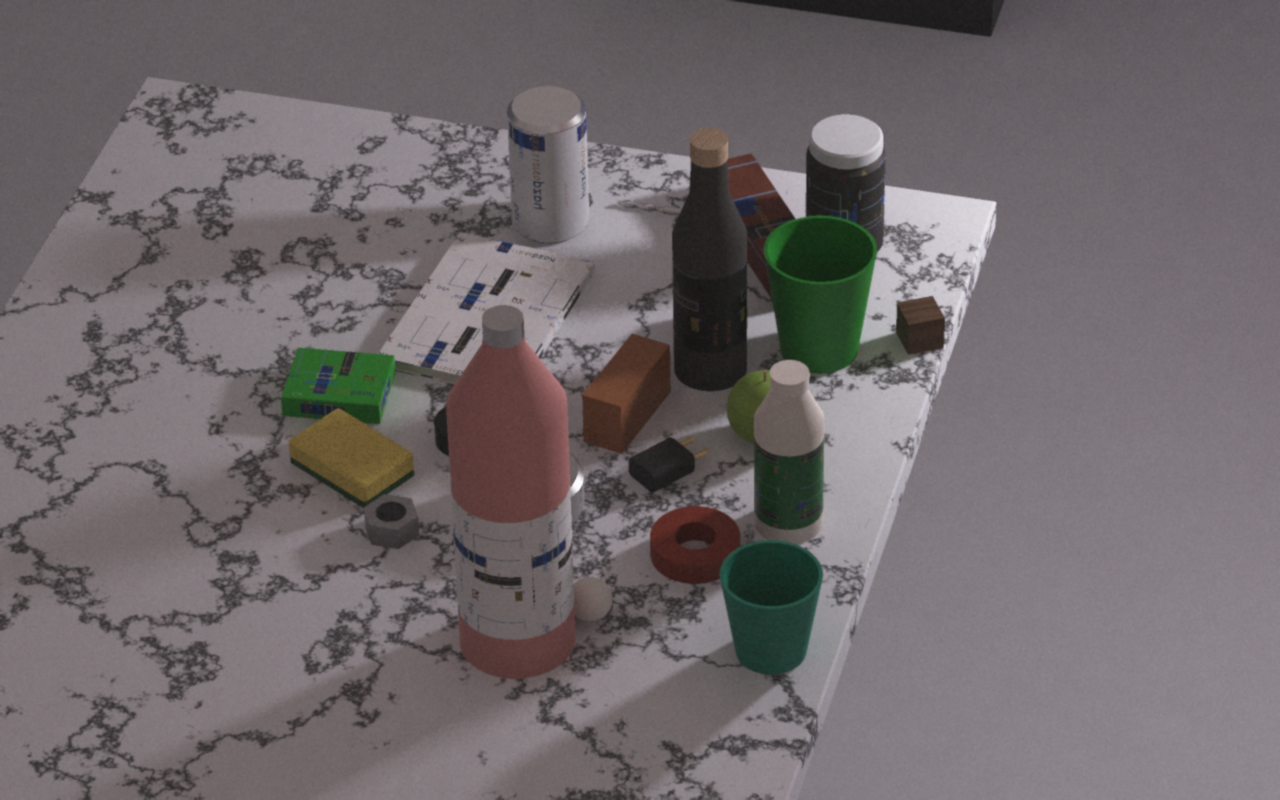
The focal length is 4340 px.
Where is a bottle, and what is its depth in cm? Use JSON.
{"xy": [709, 273], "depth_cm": 344.5}
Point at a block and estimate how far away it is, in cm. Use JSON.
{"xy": [626, 393], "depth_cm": 344.4}
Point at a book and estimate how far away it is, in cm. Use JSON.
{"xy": [479, 286], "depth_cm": 361.6}
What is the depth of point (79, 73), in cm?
544.7
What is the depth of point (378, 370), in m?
3.517
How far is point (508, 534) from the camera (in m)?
3.170
